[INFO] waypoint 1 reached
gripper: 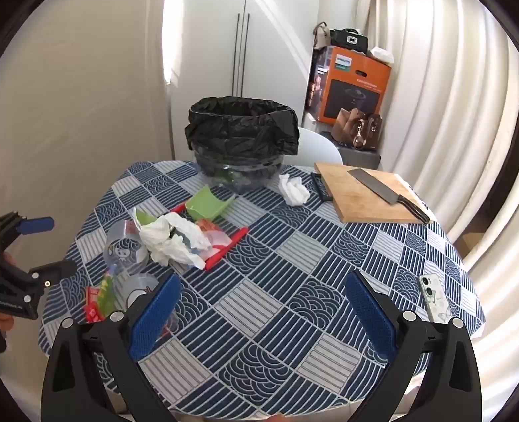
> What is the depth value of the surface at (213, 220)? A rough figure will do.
41 centimetres.
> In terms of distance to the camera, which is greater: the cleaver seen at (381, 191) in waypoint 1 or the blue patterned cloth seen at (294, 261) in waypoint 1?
The cleaver.
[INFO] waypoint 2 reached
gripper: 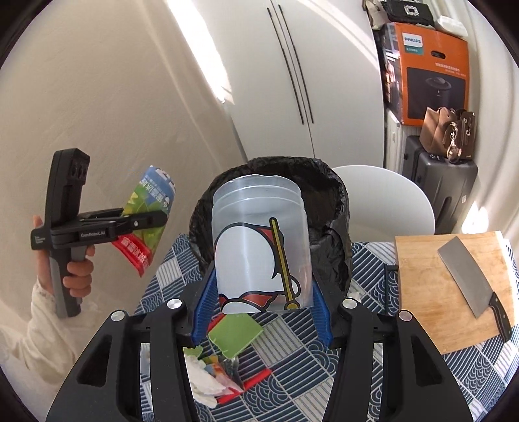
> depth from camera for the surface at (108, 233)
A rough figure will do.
15 centimetres.
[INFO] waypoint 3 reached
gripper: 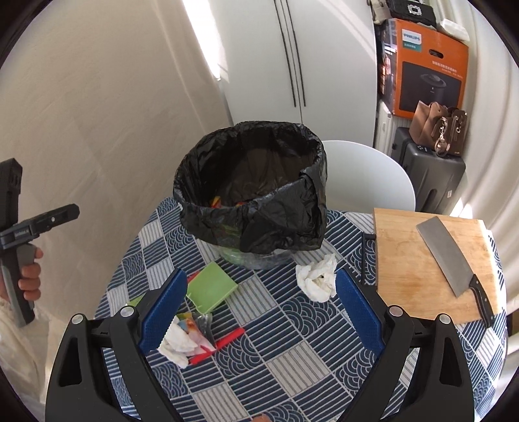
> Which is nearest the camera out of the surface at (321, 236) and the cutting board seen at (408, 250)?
The surface at (321, 236).
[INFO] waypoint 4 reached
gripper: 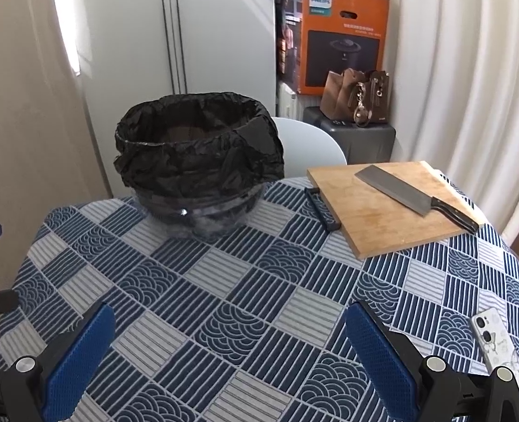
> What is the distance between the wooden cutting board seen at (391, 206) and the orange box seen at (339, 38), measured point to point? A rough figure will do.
92 centimetres.
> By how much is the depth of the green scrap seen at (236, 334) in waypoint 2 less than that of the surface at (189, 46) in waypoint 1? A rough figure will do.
69 centimetres.
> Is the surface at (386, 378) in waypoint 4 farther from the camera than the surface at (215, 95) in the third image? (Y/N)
N.
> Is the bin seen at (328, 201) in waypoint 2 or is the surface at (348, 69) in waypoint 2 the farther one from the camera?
The surface at (348, 69) in waypoint 2.
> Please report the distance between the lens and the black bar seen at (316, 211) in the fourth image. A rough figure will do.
53 centimetres.
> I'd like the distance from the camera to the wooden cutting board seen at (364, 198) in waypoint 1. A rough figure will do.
49 centimetres.
